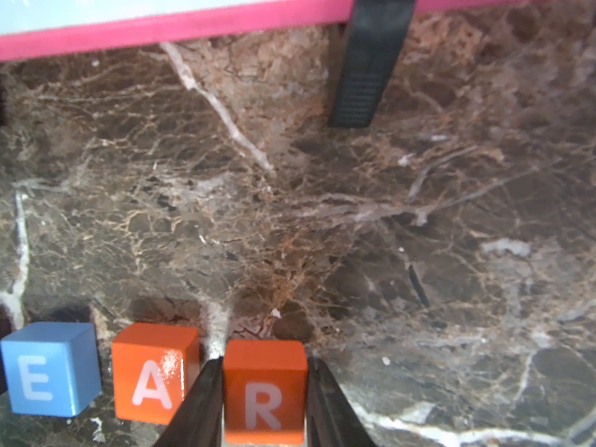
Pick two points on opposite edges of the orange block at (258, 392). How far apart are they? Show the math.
Actual size ≈ 2.7 cm
Opposite edges: (225, 392), (305, 393)
Size in the image = sqrt((305 - 225)^2 + (393 - 392)^2) = 80 px
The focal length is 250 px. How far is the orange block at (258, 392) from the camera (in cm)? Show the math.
Distance = focal length * actual size / size in the image = 250 * 2.7 / 80 = 8.4 cm
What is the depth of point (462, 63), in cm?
8.3
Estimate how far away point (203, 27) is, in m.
0.069
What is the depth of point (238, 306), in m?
0.103
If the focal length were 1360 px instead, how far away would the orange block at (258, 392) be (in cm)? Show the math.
Distance = focal length * actual size / size in the image = 1360 * 2.7 / 80 = 45.9 cm
